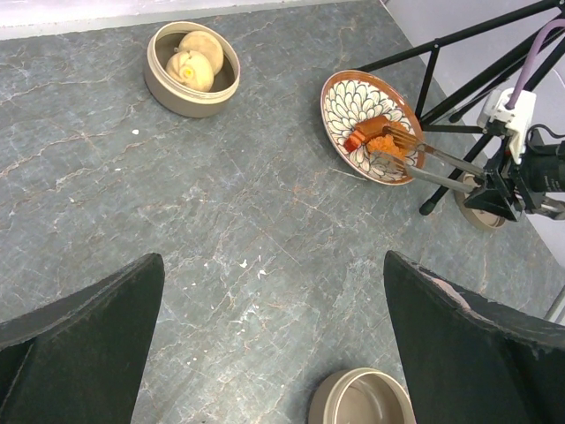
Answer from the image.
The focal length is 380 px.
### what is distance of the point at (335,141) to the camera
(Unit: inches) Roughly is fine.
23 in

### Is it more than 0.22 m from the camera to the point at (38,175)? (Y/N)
Y

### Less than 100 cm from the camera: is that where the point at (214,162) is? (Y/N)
Y

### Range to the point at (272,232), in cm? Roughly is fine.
49 cm

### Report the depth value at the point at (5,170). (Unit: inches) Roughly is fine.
15 in

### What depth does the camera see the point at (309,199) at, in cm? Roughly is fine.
53 cm

